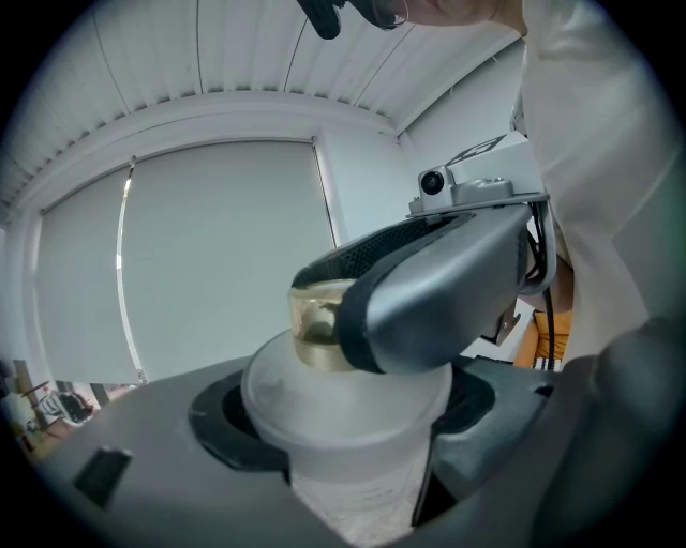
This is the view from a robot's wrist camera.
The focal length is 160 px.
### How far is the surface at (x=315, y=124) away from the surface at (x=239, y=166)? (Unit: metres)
About 0.807 metres, straight-line.

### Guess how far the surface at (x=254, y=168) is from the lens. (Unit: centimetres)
Estimated at 113.4 centimetres.

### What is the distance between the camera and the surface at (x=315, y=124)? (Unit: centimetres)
120.8 centimetres.

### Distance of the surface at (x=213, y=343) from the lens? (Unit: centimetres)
89.4 centimetres from the camera.

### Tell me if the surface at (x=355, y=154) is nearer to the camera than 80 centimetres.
no

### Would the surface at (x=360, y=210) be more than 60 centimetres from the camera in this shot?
yes

